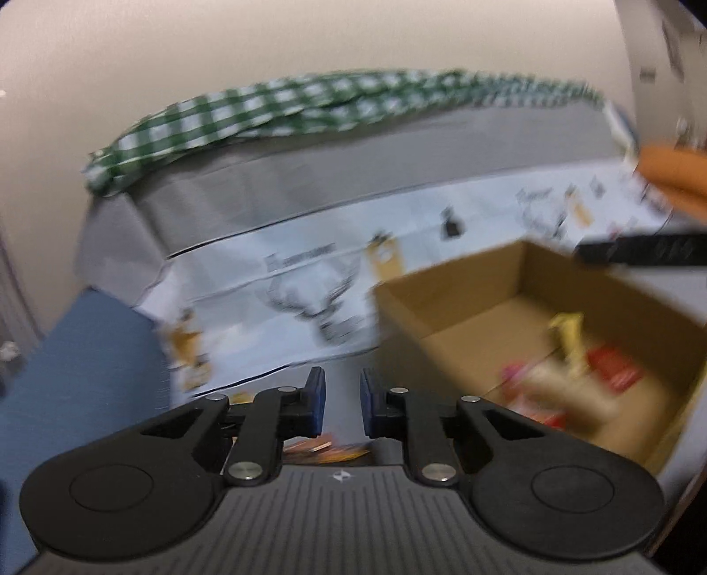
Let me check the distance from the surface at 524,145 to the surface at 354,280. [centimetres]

59.6

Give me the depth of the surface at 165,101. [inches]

22.4

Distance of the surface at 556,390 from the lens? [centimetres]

27.1

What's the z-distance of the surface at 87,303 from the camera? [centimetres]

39.6

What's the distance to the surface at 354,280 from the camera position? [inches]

24.5

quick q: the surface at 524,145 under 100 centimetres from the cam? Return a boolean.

True

